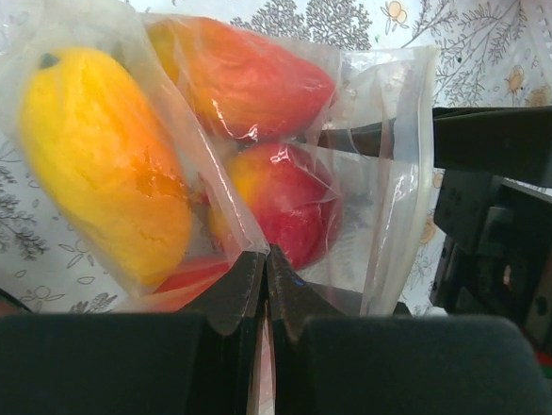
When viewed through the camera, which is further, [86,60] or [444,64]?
[444,64]

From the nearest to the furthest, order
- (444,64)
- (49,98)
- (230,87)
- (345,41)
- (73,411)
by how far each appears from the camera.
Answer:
(73,411) → (49,98) → (230,87) → (345,41) → (444,64)

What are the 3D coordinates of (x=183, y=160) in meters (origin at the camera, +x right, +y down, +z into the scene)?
(-0.041, -0.021, 0.163)

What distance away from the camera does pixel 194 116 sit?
0.160 meters

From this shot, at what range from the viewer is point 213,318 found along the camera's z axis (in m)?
0.074

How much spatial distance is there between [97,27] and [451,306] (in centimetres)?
22.9

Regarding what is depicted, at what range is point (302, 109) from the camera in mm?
184

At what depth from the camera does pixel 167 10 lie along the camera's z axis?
0.642 ft

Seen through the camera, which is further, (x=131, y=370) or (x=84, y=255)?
(x=84, y=255)

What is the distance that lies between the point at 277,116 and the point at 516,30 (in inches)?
9.34

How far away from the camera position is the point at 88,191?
145mm

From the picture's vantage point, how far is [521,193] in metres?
0.146

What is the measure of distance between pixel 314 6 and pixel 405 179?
0.142m

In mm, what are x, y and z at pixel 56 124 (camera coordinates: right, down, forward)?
(-84, -32, 139)

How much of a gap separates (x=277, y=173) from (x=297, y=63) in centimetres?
5.8

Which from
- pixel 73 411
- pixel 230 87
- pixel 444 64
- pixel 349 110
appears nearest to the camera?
pixel 73 411

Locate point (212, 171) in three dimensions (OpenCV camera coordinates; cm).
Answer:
(-2.8, -1.6, 15.9)

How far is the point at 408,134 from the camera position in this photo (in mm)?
144

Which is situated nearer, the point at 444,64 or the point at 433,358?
the point at 433,358

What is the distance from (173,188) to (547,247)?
0.146m

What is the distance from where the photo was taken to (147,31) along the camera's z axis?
0.582ft

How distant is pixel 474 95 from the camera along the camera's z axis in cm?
29.2

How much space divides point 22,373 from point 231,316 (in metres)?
0.048
